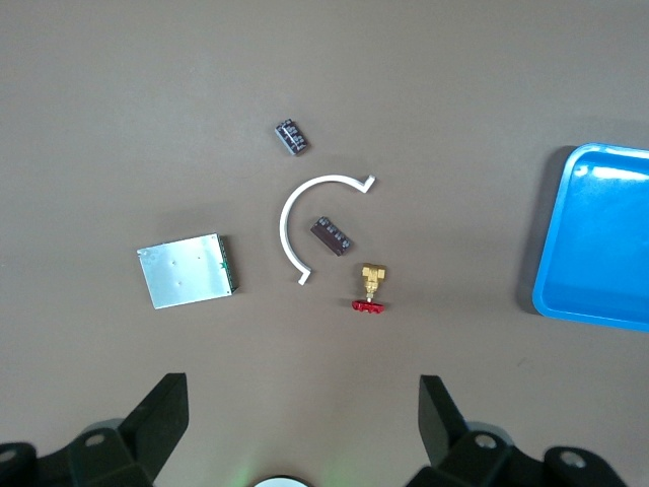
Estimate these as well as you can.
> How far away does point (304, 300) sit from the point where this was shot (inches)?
25.4 in
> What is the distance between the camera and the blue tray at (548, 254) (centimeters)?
58.0 cm
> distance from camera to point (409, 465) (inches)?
27.2 in
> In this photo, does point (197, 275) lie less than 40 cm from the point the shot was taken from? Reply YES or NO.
NO
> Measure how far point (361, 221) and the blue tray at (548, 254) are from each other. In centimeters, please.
28.1 cm
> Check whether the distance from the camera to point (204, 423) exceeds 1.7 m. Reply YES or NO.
NO
